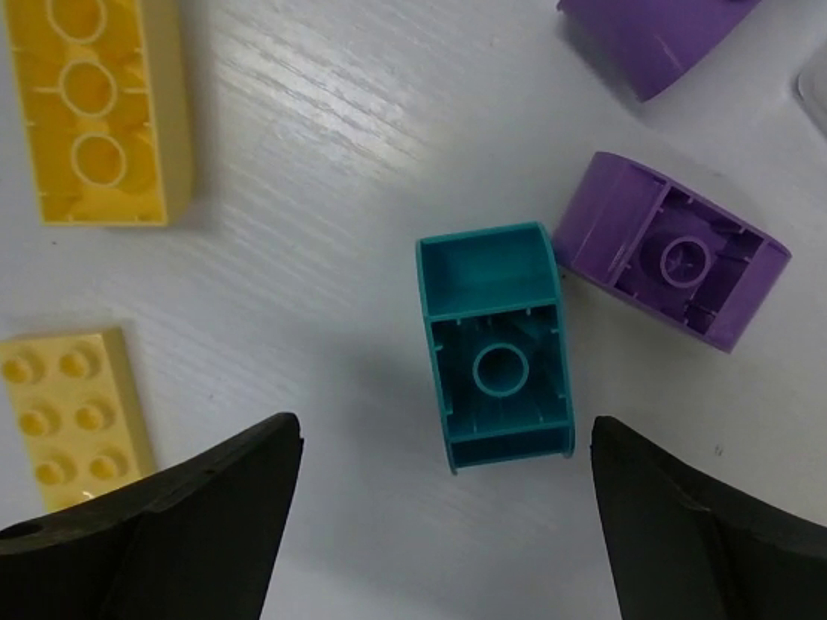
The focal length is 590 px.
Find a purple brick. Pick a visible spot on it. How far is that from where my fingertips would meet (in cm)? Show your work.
Where the fingertips would meet: pixel (443, 428), depth ~ 14.9 cm
Purple brick: pixel (637, 231), depth ~ 14.8 cm
Forward = object depth - fingertip depth = 14.8 - 14.9 = -0.1 cm
Right of the fingertips ~ 4.9 cm
Down from the fingertips ~ -5.0 cm
Straight-line distance = sqrt(forward**2 + right**2 + down**2) = sqrt((-0.1)**2 + 4.9**2 + (-5.0)**2) = 7.0 cm
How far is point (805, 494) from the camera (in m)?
0.195
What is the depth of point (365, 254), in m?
0.168
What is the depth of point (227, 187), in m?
0.161
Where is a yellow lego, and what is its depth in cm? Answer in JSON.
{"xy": [100, 78], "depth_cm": 13.5}
